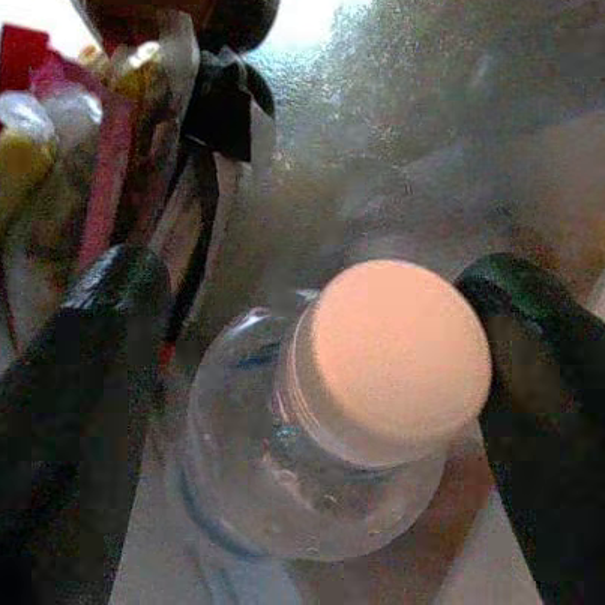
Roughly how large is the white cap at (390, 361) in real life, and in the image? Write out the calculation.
True size: about 2.9 cm
Edge pixels: (317, 439), (457, 293)
Size in the image = sqrt((457 - 317)^2 + (439 - 293)^2) = 202 px
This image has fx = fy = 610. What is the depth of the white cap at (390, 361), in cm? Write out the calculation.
Depth = focal length * true size / size in the image = 610 * 2.9 / 202 = 8.8 cm
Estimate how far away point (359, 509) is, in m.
0.105
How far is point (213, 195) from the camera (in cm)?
30.3
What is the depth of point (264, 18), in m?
0.304
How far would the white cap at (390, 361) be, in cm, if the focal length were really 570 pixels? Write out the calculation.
Depth = focal length * true size / size in the image = 570 * 2.9 / 202 = 8.2 cm
